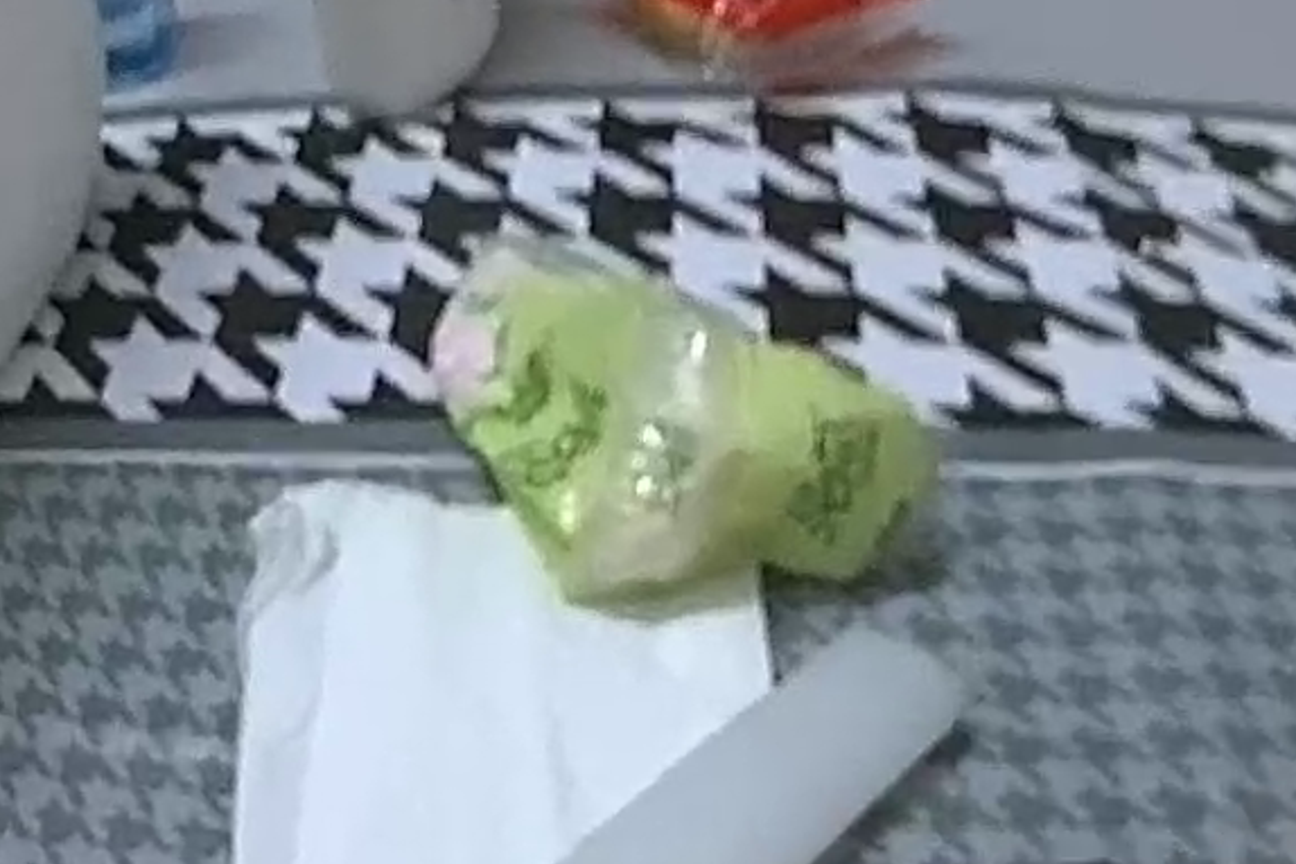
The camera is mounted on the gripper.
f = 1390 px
the green plastic bag near x=658, y=443 width estimate: 4.4cm
